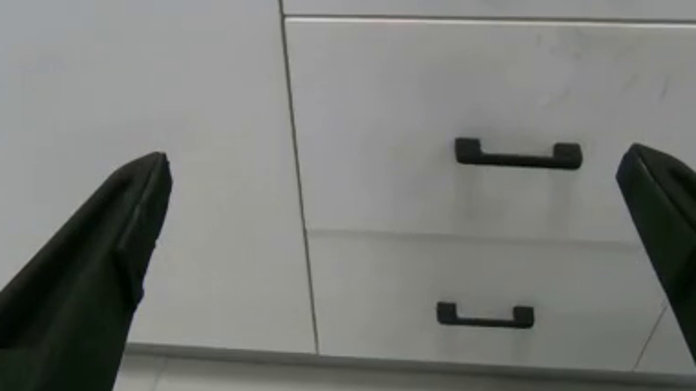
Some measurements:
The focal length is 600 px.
I'm trying to tell which is farther from the camera, point (349, 274) or point (653, 77).
point (349, 274)
What's the camera depth reading for point (121, 17), in cm?
44.1 cm
Can you tell how far point (545, 130) is from the camera, in cm?
47.5 cm
Point (154, 31) — depth, in cm?
44.7 cm
For point (293, 123) and point (408, 296), which is farther from the camera?
point (408, 296)
distance point (293, 123) and point (121, 17)
Measure in cm.
15.0 cm
